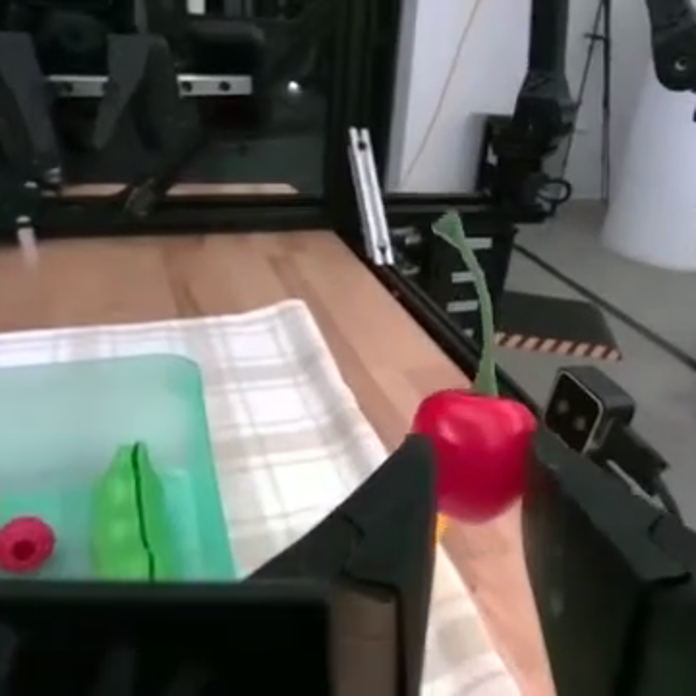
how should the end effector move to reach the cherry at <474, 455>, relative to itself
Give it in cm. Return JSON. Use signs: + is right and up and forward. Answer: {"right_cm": -0.1, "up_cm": 0.2, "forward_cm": -0.1}
